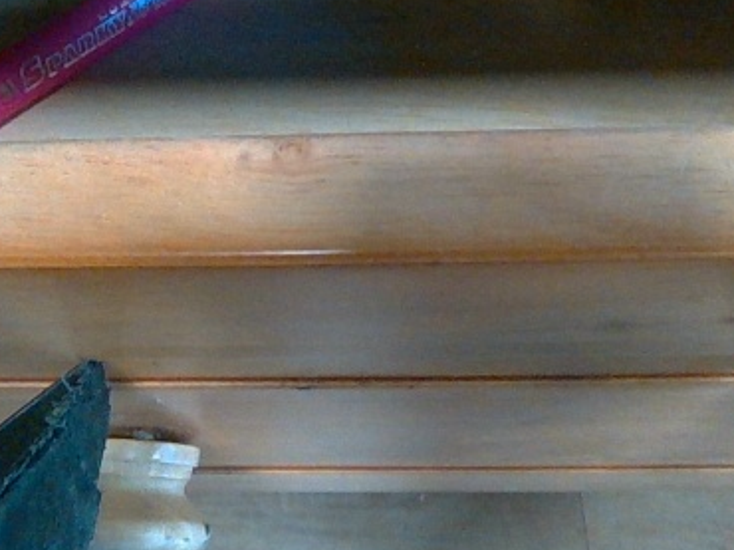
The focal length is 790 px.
Query: A hand reaching in from which edge of the photo is less likely to knock the knob, right or left?
Result: right
Query: If you stood beside the camera facing the same way as the lens, which side is the knob on, right or left?
Result: left
